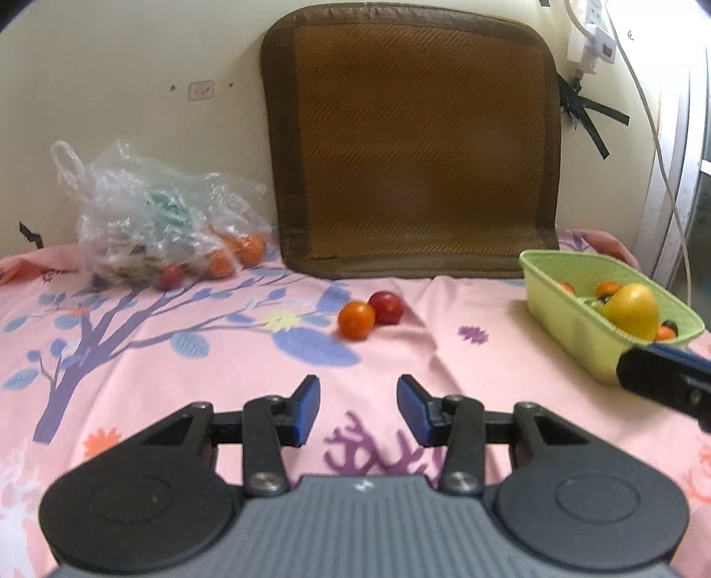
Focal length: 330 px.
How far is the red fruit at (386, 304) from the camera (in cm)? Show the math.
Actual span ≈ 2.9 cm
Opposite edges: (381, 290), (394, 324)
Span in pixels = sqrt((394 - 381)^2 + (324 - 290)^2) = 36 px
Distance from the camera = focal length * actual span / span in pixels = 330 * 2.9 / 36 = 26.6 cm
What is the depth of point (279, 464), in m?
0.066
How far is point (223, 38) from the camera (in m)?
0.274
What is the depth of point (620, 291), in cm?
22.3
